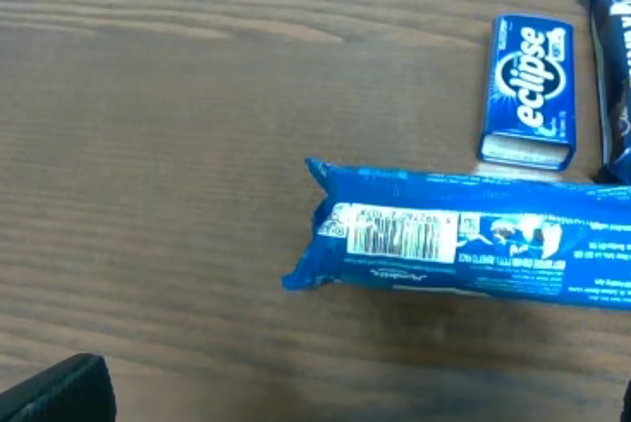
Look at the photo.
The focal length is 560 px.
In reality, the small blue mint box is 3.8 cm wide.
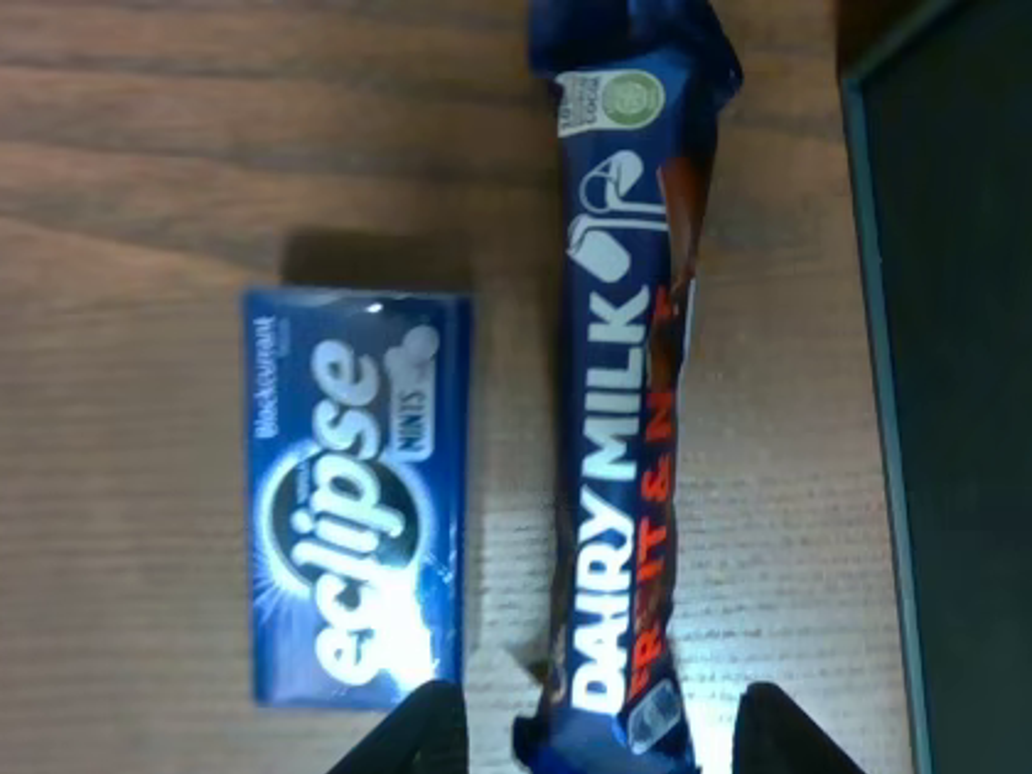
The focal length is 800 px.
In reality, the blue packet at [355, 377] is 3.7 cm wide.
